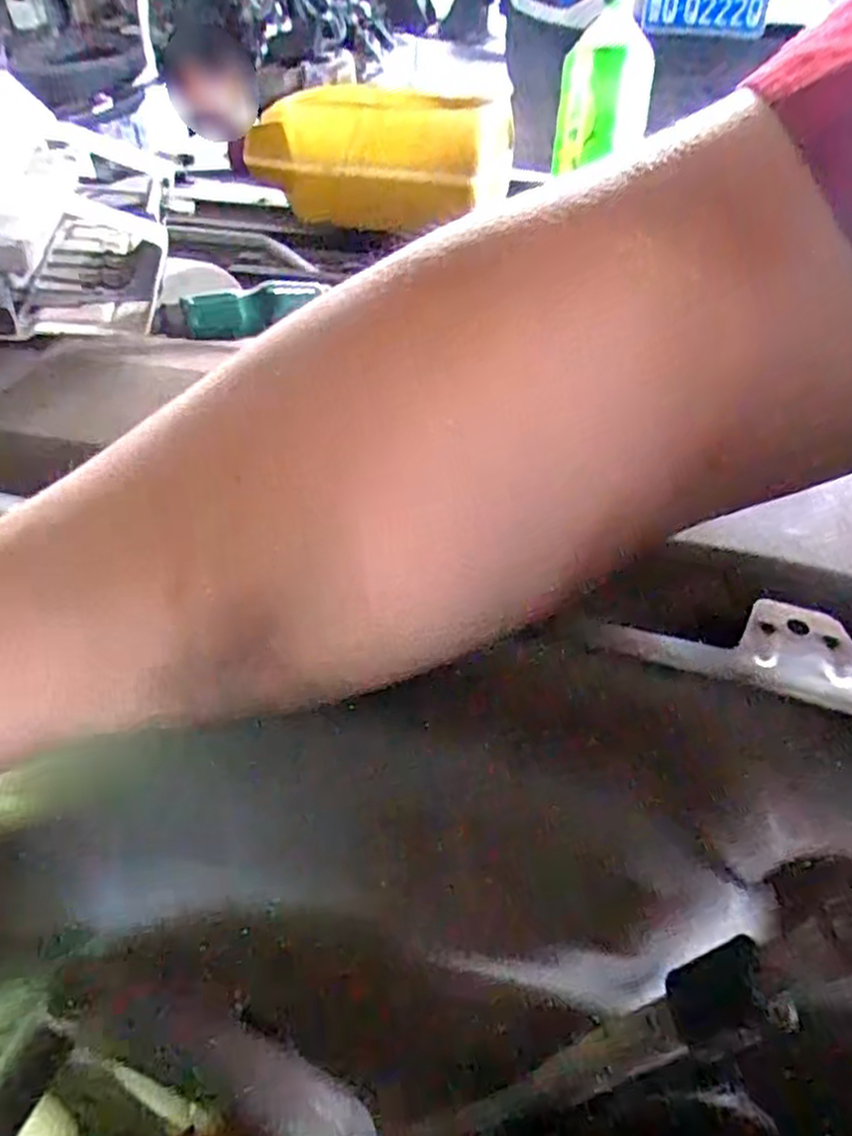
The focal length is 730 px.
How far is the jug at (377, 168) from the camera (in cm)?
79.4
